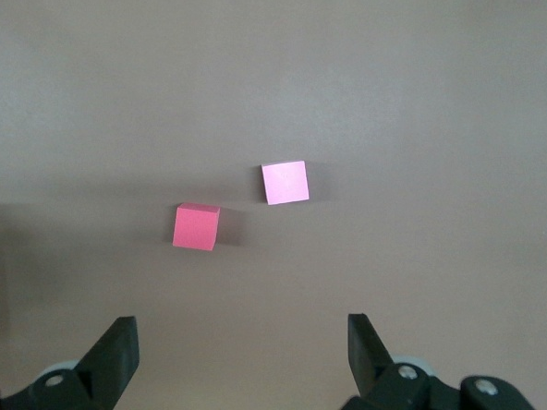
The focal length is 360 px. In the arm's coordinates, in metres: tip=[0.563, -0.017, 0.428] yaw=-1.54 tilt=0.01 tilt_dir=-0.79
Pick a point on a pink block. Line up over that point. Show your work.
Pink block: at (285, 182)
Where the gripper would land: (257, 196)
Gap right in the image ≈ 0.043 m
Gap up in the image ≈ 0.030 m
Image right, in the arm's axes = (cos(yaw), sin(yaw)) = (cos(-1.54), sin(-1.54)) = (0.031, -1.000)
Image up, in the arm's axes = (-sin(yaw), cos(yaw)) = (1.000, 0.031)
Move = gap right × image right + gap up × image up = 0.043 × (0.031, -1.000) + 0.030 × (1.000, 0.031) = (0.031, -0.042) m
Goal = tip + move = (0.563, -0.017) + (0.031, -0.042) = (0.594, -0.059) m
Length of the move = √(0.031² + (-0.042)²) = 0.052 m
Lined up already (within 0.02 m)? 0.052 ≥ 0.02, so no
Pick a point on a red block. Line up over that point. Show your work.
Red block: at (197, 225)
Where the gripper would land: (257, 196)
Gap right in the image ≈ -0.089 m
Gap up in the image ≈ -0.033 m
Image right, in the arm's axes = (cos(yaw), sin(yaw)) = (cos(-1.54), sin(-1.54)) = (0.031, -1.000)
Image up, in the arm's axes = (-sin(yaw), cos(yaw)) = (1.000, 0.031)
Move = gap right × image right + gap up × image up = -0.089 × (0.031, -1.000) + (-0.033) × (1.000, 0.031) = (-0.036, 0.088) m
Goal = tip + move = (0.563, -0.017) + (-0.036, 0.088) = (0.527, 0.071) m
Length of the move = √((-0.036)² + 0.088²) = 0.095 m
Lined up already (within 0.02 m)? 0.095 ≥ 0.02, so no
